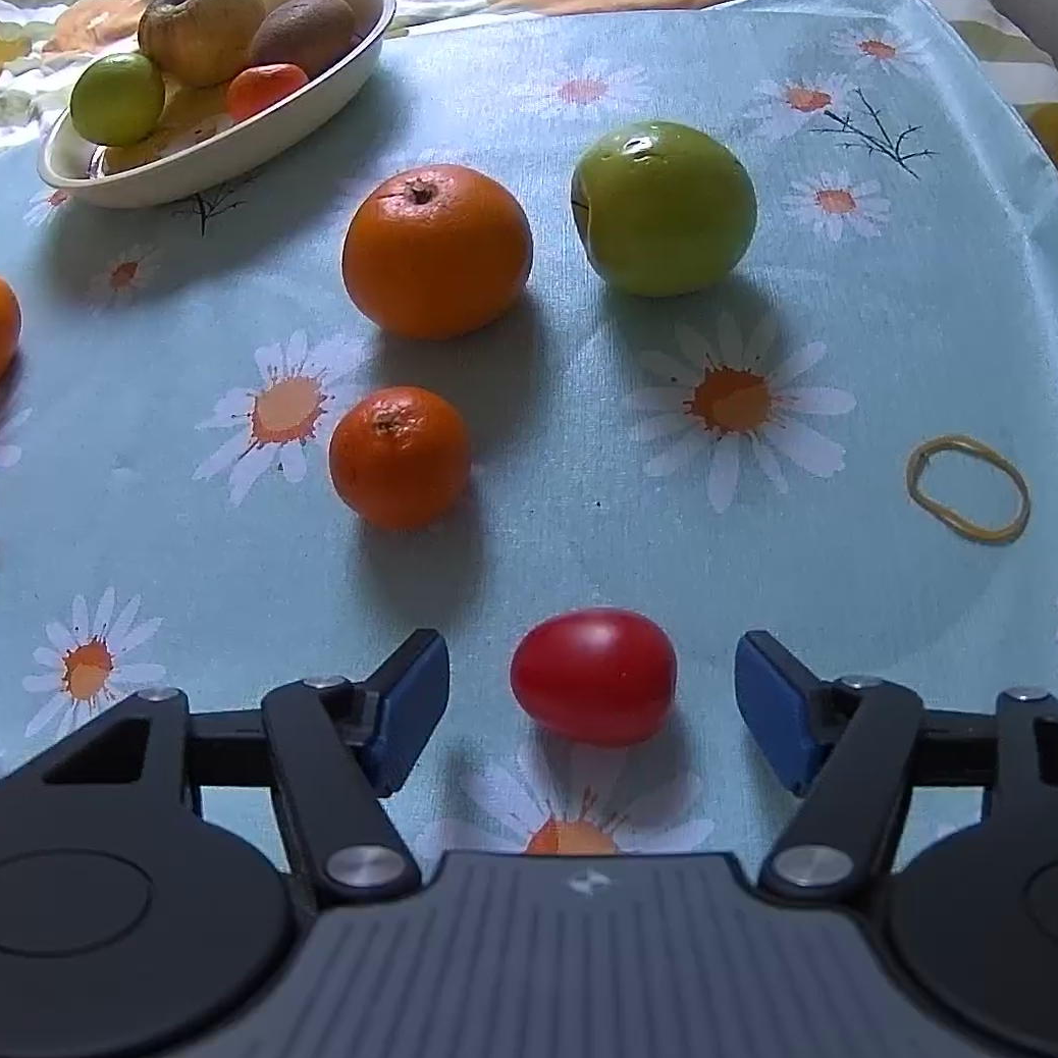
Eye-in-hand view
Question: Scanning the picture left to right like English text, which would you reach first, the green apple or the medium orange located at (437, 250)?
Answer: the medium orange

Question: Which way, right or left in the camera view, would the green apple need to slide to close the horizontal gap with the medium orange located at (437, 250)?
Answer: left

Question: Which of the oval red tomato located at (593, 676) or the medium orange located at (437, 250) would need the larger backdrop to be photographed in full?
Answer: the medium orange

